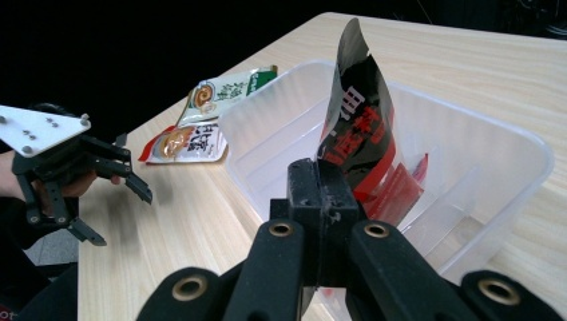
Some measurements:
1. Taking depth into account, what's the distance between the point at (282, 102) and the point at (261, 139) in metres? A rough figure will do.
0.05 m
2. How far away does the point at (139, 304) sit from the point where this was shot in metres? A rough figure will do.
0.28 m
3. I need to know: is the point at (415, 278) nearer the camera than the point at (92, 233) is? Write 1 for yes and 0 for no.
1
4. Any idea how far the point at (423, 248) is from the point at (92, 233) in metres? A rough figure will do.
0.31 m
5. Please compute the straight-line distance between the point at (139, 304) and the point at (415, 278). In metres, please. A rough figure will do.
0.30 m
6. Distance of the point at (261, 139) from the lens in metres? A rough figure will do.
0.32 m
7. Which sits in front relative to the camera, the point at (423, 248) or the point at (282, 102)?
the point at (423, 248)
8. Check: the point at (82, 292) nearer than 0.6 m to camera? Write 1 for yes and 0 for no.
1
